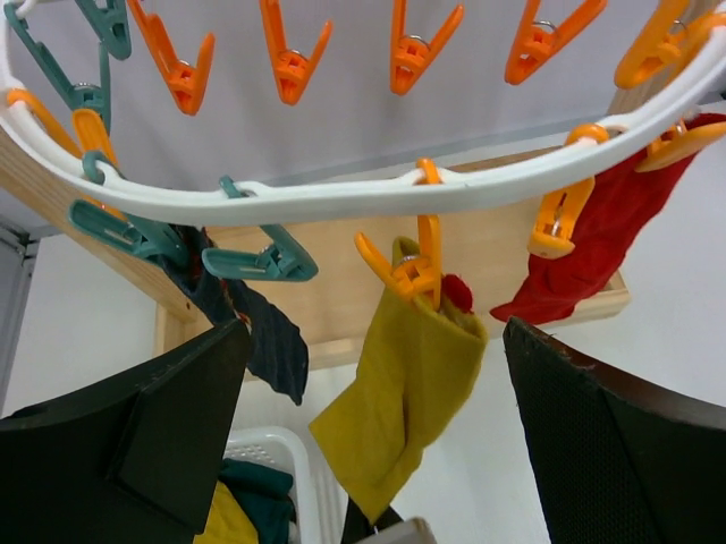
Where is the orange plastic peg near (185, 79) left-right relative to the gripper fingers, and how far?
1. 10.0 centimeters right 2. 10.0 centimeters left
2.
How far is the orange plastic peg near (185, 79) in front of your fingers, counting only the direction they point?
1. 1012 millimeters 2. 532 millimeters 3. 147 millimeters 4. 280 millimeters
3.
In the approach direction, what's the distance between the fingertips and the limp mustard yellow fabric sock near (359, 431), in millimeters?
19 millimeters
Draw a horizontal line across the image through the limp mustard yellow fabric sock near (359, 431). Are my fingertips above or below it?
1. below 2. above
2.
